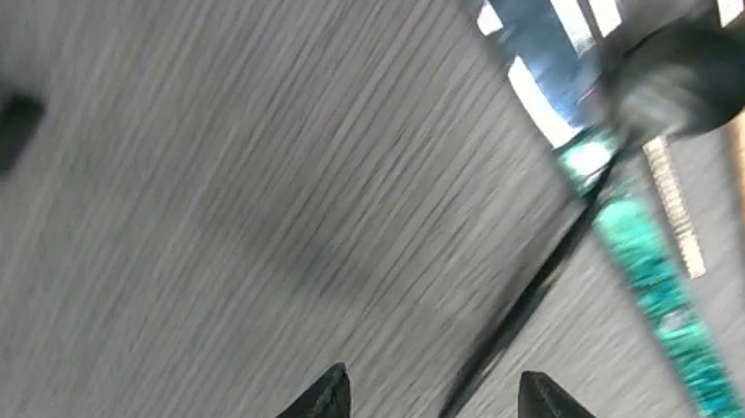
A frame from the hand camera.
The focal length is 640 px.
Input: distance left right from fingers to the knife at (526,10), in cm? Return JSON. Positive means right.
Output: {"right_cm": 2.0}
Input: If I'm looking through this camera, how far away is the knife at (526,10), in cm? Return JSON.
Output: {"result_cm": 14.1}
